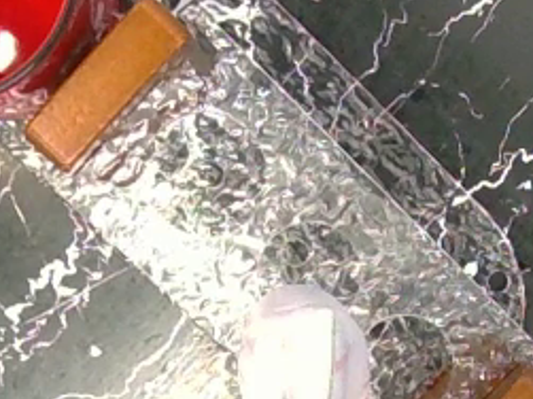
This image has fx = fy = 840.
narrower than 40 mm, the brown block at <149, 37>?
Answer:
yep
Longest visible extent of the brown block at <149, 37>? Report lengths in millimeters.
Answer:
58
